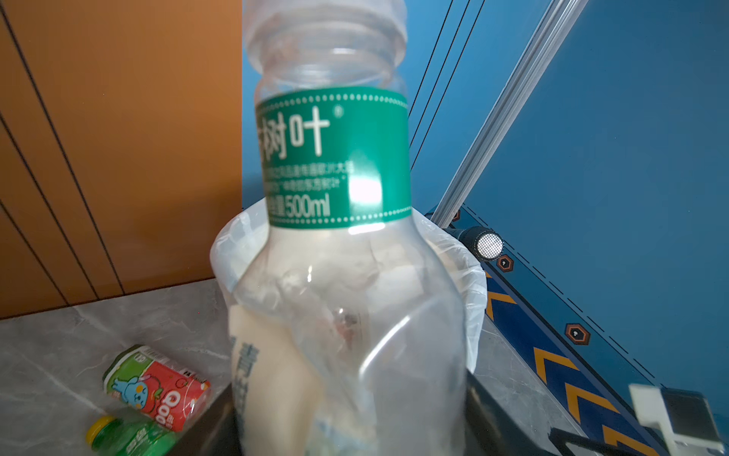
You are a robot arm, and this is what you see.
- Which is more close to camera, the surface at (319, 135) or the surface at (141, 218)?
- the surface at (319, 135)
- If you measured straight from the surface at (243, 44) to the surface at (122, 139) with a ruler, what would you get? Give it in cm.
- 19.5 cm
- Work out how far the surface at (247, 149) is from the surface at (141, 218). Give it in cm.
- 19.4 cm
- I'm trying to figure out how much farther back the surface at (243, 44) is than the surface at (472, 440). Any idea? Give it in cm.
- 25.7 cm
- I want to know how far the surface at (423, 73) is from the camera. Give it in cm.
- 48.0 cm
